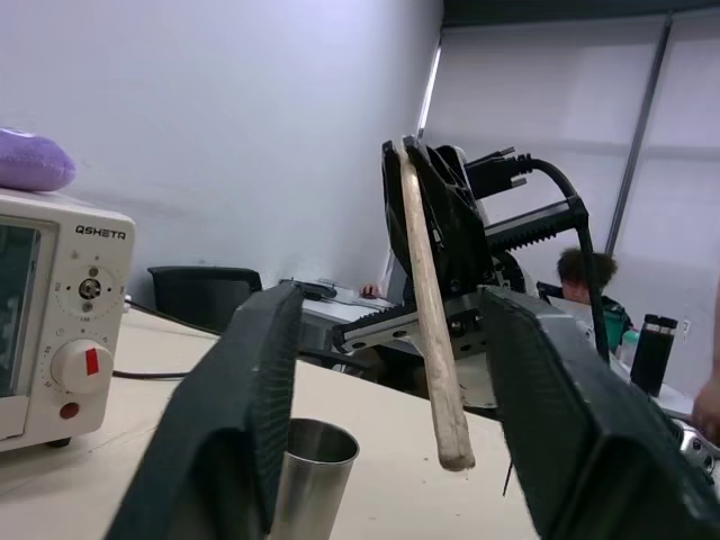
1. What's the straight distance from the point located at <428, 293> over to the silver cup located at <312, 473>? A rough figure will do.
0.19 metres
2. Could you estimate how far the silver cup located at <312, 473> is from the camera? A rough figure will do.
0.27 metres
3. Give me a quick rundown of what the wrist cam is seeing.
The camera looks out between two dark gripper fingers over a pale tabletop with a metal cup and a white QSHETR appliance on it. Another black robot arm is across the table, with a wooden stick at its gripper. Behind it there are more desks, a black chair and a person with curly hair near pale panels.
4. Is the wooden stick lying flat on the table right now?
No, it's held up at a steep angle by the other arm's gripper.
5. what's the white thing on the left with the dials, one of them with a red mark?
It looks like a small countertop oven.
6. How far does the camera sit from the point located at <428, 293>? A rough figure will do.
0.13 metres
